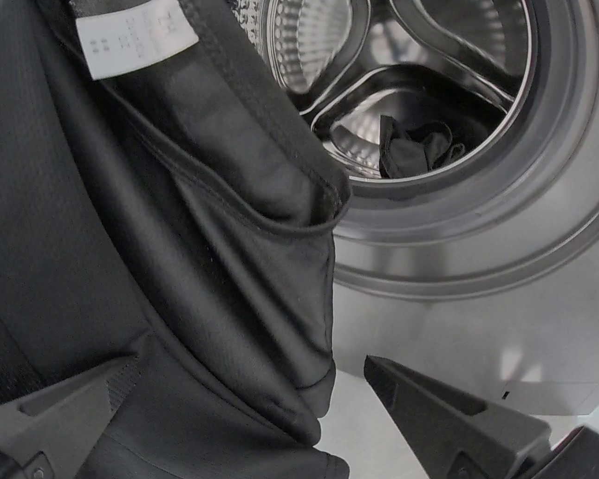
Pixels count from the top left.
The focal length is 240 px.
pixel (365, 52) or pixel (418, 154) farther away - Pixel (365, 52)
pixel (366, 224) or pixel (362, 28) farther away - Pixel (362, 28)
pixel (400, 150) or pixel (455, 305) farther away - Pixel (400, 150)
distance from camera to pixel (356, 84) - 0.388m
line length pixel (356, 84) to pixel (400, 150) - 0.179m
